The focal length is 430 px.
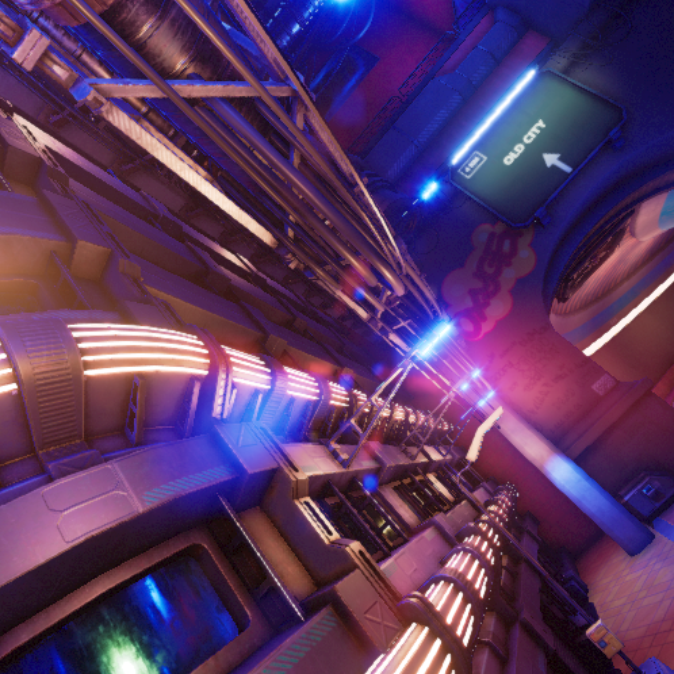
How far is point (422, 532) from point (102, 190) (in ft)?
40.6

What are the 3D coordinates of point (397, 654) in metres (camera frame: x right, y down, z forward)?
(0.55, 2.90, 3.68)

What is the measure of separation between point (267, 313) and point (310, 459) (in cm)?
975

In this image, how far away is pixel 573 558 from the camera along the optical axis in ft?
64.4

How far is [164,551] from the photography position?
14.2ft

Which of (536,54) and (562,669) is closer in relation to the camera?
(562,669)

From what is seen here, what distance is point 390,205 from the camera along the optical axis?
21664 millimetres

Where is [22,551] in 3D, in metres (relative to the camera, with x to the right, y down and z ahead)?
(-2.55, 1.76, 3.56)

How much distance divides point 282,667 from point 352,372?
13928mm

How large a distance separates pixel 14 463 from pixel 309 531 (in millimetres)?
3139

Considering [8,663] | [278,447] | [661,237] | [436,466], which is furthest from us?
[661,237]

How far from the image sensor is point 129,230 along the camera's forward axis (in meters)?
10.9

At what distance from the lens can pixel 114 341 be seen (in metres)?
5.07

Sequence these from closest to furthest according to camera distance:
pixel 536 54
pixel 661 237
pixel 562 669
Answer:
1. pixel 562 669
2. pixel 536 54
3. pixel 661 237

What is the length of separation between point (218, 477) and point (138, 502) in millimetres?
844

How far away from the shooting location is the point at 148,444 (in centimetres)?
533

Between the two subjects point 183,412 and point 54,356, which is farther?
point 183,412

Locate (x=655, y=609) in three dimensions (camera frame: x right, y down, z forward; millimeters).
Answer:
(8615, 7368, 10543)

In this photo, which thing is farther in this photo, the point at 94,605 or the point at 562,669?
the point at 562,669

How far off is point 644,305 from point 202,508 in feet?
202

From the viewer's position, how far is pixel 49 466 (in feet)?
14.4

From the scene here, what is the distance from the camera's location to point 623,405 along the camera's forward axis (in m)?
18.5

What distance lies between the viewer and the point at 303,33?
11.6 m
